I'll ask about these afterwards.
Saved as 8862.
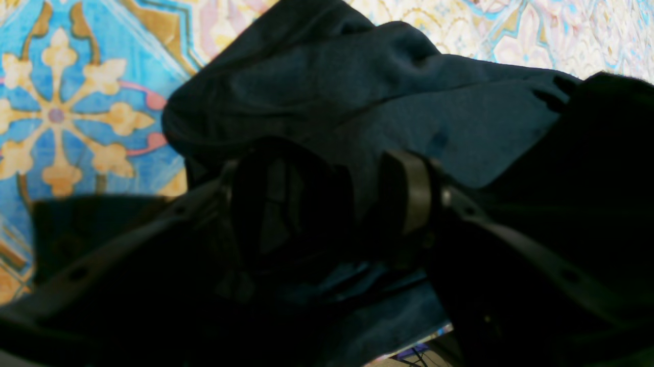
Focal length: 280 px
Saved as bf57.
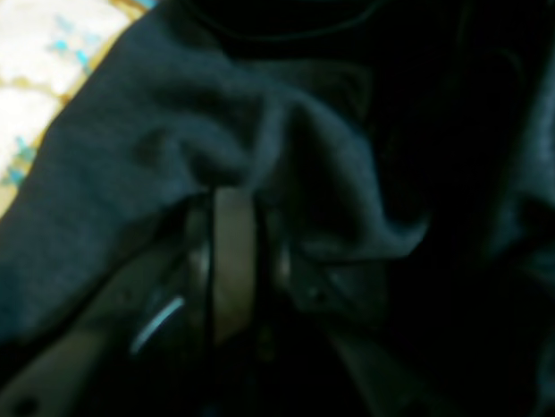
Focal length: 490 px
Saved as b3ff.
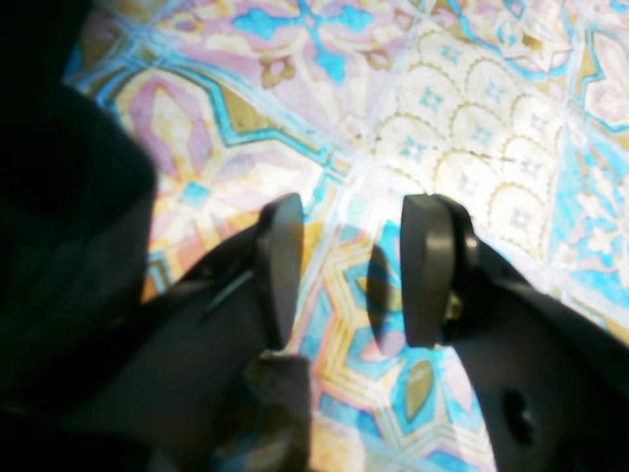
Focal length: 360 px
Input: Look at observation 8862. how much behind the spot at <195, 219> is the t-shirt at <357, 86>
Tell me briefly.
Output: I'd say 70 millimeters.
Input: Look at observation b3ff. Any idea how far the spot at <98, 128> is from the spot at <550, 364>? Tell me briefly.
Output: About 160 millimeters, straight-line.
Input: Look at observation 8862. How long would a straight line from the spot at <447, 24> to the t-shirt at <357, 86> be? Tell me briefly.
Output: 103 millimeters or so.
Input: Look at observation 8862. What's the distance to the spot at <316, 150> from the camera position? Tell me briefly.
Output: About 121 millimeters.
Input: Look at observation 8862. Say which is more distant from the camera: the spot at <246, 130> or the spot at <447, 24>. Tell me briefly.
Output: The spot at <447, 24> is more distant.
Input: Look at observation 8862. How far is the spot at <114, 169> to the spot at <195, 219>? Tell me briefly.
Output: Roughly 65 millimeters.
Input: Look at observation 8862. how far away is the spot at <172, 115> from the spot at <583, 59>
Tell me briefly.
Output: My estimate is 381 millimeters.
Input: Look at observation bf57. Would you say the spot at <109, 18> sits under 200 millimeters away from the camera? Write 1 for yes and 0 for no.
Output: 1
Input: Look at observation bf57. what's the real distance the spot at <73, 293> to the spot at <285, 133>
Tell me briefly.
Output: Close to 61 millimeters.
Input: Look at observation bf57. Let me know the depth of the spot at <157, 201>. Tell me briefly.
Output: Looks like 99 millimeters.
